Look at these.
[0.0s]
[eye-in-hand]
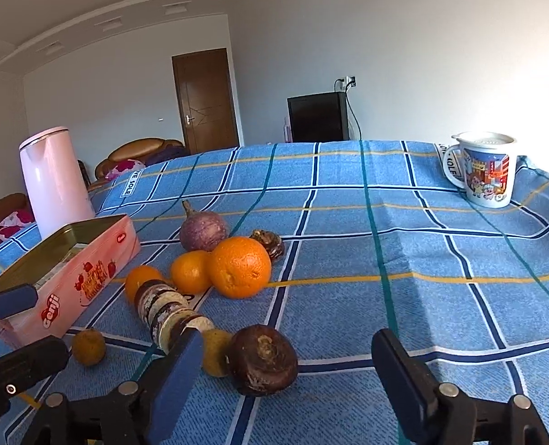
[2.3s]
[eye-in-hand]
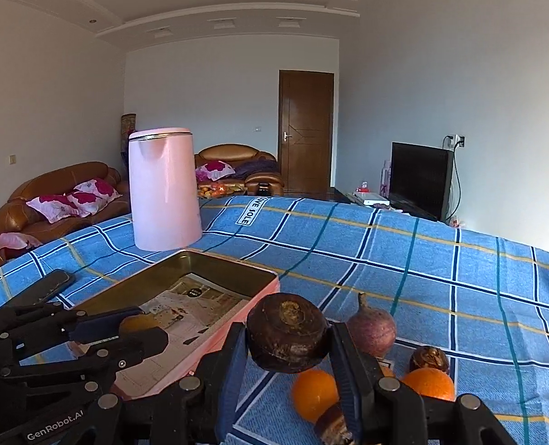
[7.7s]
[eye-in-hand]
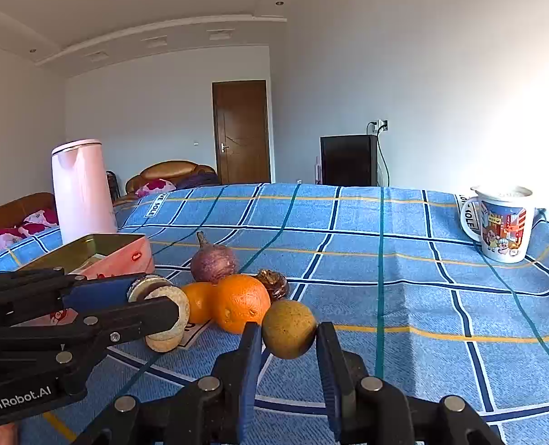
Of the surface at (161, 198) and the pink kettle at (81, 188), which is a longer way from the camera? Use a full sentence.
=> Of the surface at (161, 198) and the pink kettle at (81, 188), the one sitting further away is the surface at (161, 198).
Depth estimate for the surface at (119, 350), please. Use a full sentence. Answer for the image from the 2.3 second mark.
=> The estimated depth of the surface at (119, 350) from the camera is 0.127 m.
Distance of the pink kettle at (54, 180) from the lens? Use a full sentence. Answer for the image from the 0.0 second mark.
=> The estimated depth of the pink kettle at (54, 180) from the camera is 0.409 m.
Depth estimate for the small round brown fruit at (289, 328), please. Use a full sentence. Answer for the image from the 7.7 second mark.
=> The small round brown fruit at (289, 328) is at a depth of 0.110 m.
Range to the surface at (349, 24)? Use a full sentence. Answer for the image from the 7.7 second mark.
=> The surface at (349, 24) has a depth from the camera of 1.771 m.
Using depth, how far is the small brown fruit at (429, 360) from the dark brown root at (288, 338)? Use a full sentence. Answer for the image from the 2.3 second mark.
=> The Euclidean distance from the small brown fruit at (429, 360) to the dark brown root at (288, 338) measures 0.168 m.
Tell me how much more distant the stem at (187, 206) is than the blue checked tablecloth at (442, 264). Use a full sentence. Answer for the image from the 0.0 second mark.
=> The stem at (187, 206) is farther from the camera than the blue checked tablecloth at (442, 264) by 0.074 m.
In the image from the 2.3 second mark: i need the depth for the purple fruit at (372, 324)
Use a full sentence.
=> Looking through the camera, the purple fruit at (372, 324) is about 0.214 m away.
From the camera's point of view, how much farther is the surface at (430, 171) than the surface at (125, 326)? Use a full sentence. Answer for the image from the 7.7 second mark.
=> The surface at (430, 171) is farther from the camera than the surface at (125, 326) by 1.203 m.
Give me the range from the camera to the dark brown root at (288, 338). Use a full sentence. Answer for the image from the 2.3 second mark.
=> Along the camera's viewing axis, the dark brown root at (288, 338) is 0.103 m out.
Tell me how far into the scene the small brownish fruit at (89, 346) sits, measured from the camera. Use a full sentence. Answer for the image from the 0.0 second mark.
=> From where the picture was taken, the small brownish fruit at (89, 346) is about 0.146 m away.
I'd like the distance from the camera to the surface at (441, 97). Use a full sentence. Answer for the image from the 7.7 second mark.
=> Seen from the camera, the surface at (441, 97) lies at a depth of 1.124 m.
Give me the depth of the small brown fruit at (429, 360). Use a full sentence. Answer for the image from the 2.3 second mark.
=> The small brown fruit at (429, 360) sits 0.189 m from the camera.
